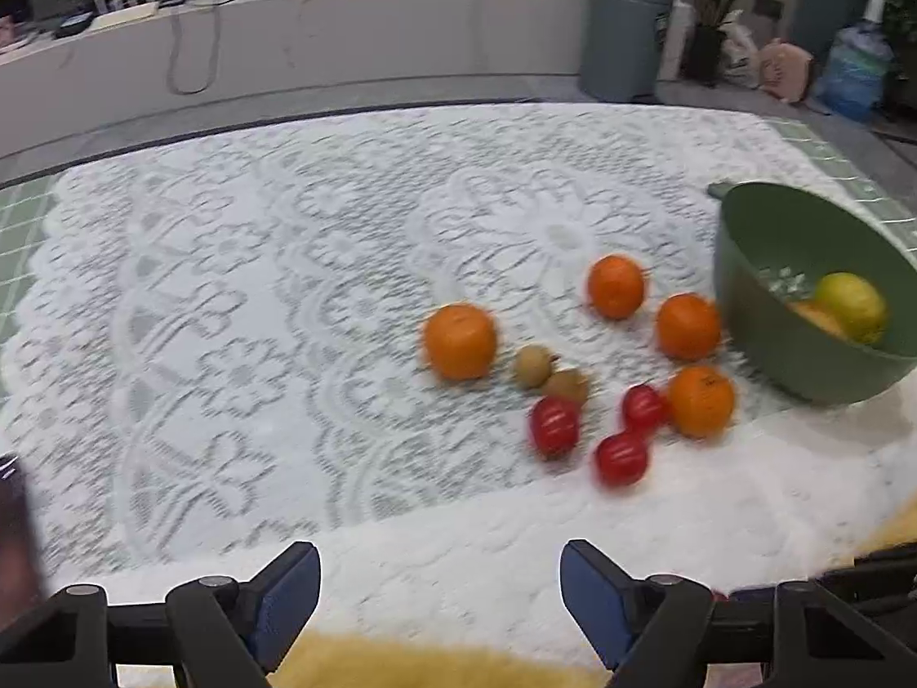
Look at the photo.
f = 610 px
Please work out how wide the tomato @ column 556, row 417 is.
Answer:
About 0.028m
Say how far the green bowl @ column 769, row 230 is from the yellow-green fruit @ column 846, row 296.
Answer:
About 0.095m
